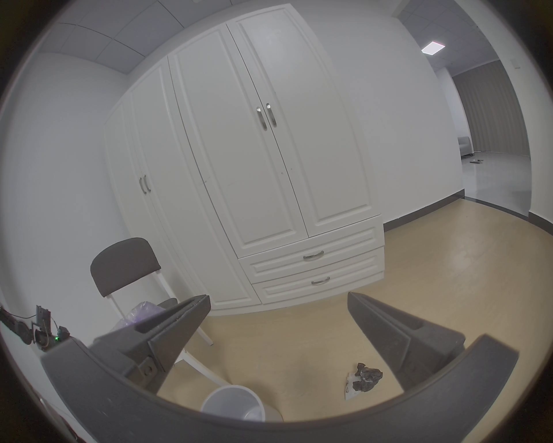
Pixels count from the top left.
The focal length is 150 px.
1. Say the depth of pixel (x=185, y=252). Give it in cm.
82.3
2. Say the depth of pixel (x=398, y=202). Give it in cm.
116.6
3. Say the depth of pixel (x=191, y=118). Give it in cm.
58.9
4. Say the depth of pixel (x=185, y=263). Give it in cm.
84.9
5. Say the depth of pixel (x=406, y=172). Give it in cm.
107.4
